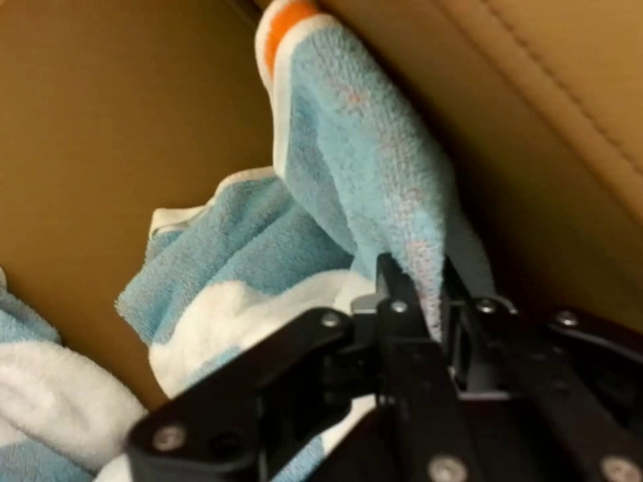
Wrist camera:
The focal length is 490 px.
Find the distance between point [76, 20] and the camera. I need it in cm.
34
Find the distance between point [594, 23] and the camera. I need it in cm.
10
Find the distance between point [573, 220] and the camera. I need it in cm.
14
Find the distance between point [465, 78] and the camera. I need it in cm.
12
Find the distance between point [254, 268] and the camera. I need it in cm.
30
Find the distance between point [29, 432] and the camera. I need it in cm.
29
